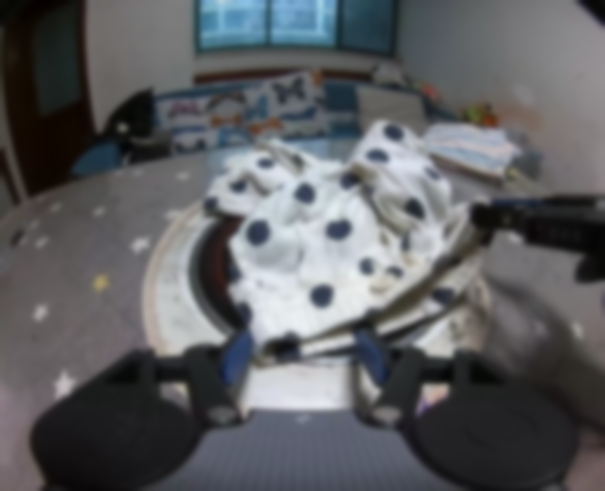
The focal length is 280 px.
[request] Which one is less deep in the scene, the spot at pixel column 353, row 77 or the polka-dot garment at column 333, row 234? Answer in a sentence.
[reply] Looking at the spot at pixel column 353, row 77 and the polka-dot garment at column 333, row 234, the camera sits closer to the polka-dot garment at column 333, row 234.
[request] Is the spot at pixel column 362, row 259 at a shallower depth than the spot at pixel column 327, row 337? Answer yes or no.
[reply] no
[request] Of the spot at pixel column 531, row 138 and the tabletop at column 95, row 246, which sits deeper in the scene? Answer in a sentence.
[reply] From the camera's viewpoint, the farther of the spot at pixel column 531, row 138 and the tabletop at column 95, row 246 is the spot at pixel column 531, row 138.
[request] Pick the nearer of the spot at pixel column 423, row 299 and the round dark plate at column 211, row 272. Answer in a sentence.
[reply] The nearer to the camera, of the spot at pixel column 423, row 299 and the round dark plate at column 211, row 272, is the spot at pixel column 423, row 299.
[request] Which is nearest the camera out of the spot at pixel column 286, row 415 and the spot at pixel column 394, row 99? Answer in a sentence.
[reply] Between the spot at pixel column 286, row 415 and the spot at pixel column 394, row 99, the one more in the foreground is the spot at pixel column 286, row 415.
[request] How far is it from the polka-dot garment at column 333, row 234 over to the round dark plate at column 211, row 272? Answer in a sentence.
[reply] Measured in 3D, the distance from the polka-dot garment at column 333, row 234 to the round dark plate at column 211, row 272 is 11 cm.
